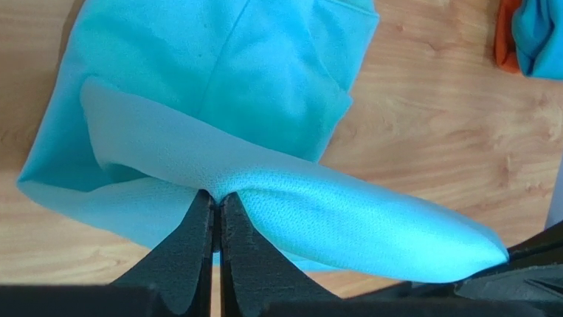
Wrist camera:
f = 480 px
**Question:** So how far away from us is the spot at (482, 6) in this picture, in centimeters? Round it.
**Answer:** around 51 cm

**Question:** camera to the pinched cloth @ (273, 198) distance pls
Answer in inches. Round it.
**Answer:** around 6 in

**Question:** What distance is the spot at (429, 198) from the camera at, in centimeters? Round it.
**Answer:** around 54 cm

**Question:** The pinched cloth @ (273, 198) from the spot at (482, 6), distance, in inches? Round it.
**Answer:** around 18 in

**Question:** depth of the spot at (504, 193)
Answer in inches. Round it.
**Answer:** around 25 in

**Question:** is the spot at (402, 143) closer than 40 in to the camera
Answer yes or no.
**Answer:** yes

